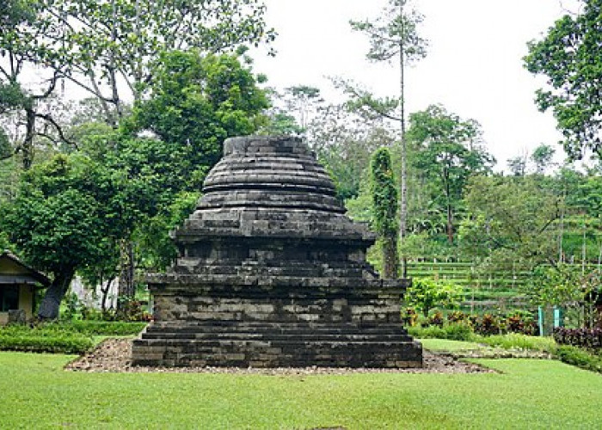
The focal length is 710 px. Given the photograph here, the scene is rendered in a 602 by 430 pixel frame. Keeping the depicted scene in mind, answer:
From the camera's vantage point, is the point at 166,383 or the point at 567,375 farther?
the point at 567,375

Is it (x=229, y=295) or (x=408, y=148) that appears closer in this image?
(x=229, y=295)

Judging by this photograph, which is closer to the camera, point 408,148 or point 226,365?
point 226,365

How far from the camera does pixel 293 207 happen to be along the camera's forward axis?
1545cm

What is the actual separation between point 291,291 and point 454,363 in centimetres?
389

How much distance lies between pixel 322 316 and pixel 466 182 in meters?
35.9

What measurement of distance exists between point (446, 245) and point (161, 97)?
27.5 m

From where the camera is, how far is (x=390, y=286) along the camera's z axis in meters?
13.9

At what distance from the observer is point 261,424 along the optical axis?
794cm

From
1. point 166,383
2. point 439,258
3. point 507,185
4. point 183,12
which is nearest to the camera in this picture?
point 166,383

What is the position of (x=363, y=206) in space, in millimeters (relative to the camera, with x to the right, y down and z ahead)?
(4118, -540, 46812)

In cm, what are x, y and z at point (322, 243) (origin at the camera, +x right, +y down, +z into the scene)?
(44, 60, 1481)

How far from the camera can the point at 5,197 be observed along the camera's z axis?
38.2 metres

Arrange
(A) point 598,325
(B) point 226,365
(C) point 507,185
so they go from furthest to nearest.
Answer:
(C) point 507,185, (A) point 598,325, (B) point 226,365

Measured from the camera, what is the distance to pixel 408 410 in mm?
8984

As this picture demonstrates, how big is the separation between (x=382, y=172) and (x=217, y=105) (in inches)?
321

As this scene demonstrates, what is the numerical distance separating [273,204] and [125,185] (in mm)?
10369

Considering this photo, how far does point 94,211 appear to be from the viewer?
77.2 ft

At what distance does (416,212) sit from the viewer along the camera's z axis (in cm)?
5128

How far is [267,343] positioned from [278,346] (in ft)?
0.71

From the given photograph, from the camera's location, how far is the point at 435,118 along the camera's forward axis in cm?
4700

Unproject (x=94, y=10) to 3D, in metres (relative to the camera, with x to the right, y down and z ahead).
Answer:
(-8.73, -8.62, 29.92)

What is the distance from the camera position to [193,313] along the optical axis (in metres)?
13.6
